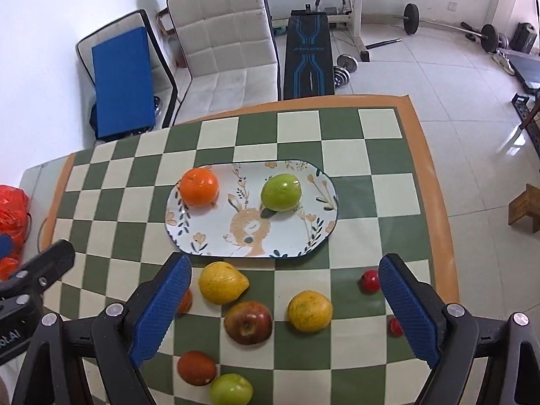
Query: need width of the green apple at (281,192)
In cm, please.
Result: 6.1 centimeters, roughly.
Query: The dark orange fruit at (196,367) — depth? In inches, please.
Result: It's about 10.8 inches away.
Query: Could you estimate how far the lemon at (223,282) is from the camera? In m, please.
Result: Roughly 0.319 meters from the viewpoint.
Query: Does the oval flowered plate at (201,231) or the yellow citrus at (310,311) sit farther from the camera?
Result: The oval flowered plate is more distant.
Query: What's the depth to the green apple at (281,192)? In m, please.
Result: 0.368 meters from the camera.
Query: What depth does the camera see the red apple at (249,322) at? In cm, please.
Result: The depth is 29.1 centimeters.
